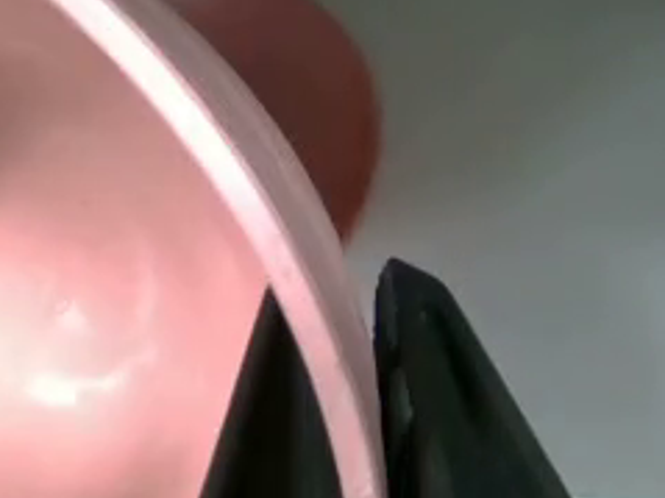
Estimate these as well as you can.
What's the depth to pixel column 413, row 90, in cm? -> about 30.0 cm
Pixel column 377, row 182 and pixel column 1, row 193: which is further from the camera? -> pixel column 377, row 182
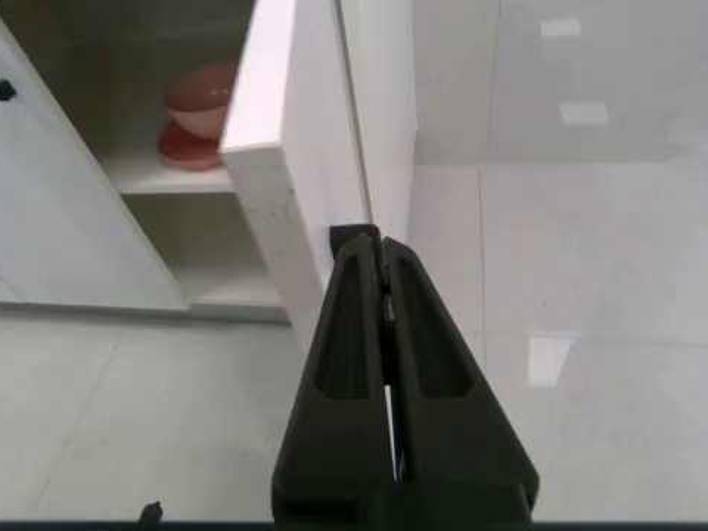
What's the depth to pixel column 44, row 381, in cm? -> about 100.8 cm
